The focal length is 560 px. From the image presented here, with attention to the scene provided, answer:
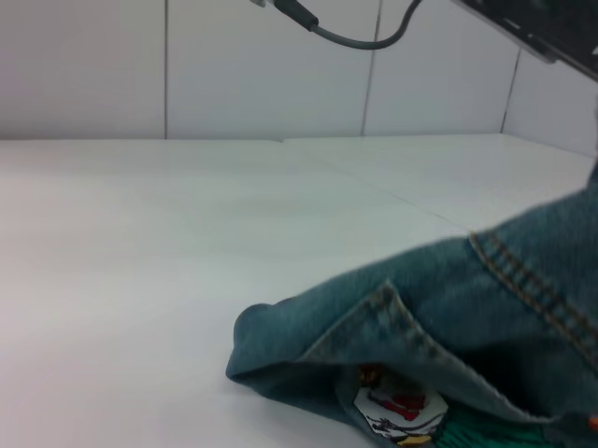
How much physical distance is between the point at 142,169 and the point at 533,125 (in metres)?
0.849

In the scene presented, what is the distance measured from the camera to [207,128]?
94.6cm

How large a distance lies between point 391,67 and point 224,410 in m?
0.879

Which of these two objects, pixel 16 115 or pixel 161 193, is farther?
pixel 16 115

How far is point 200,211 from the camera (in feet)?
1.982

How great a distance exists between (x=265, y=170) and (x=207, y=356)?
477mm

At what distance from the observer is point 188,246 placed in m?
0.509

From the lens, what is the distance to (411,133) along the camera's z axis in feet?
3.774

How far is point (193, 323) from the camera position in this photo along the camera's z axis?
0.384m

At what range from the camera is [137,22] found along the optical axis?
83.3 cm

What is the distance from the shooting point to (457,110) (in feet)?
3.858

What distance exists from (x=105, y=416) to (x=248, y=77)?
73.6 cm

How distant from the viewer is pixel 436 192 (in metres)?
0.778

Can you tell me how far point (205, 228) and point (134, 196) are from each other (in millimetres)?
118

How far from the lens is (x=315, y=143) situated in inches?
40.07

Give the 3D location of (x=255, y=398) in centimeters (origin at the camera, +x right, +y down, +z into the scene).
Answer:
(-2.7, 9.6, 31.6)

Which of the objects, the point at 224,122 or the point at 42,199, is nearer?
the point at 42,199

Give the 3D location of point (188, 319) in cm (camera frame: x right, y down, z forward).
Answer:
(-8.0, 6.4, 38.7)

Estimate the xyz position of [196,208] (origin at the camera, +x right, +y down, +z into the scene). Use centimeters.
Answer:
(-11.7, -1.8, 60.9)

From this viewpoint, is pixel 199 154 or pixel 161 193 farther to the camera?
pixel 199 154

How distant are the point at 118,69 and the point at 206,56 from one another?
0.449ft

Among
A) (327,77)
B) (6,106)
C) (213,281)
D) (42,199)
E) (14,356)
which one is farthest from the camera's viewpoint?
(327,77)

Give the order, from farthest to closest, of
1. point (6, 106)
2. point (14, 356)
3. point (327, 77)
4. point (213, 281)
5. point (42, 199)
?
point (327, 77), point (6, 106), point (42, 199), point (213, 281), point (14, 356)
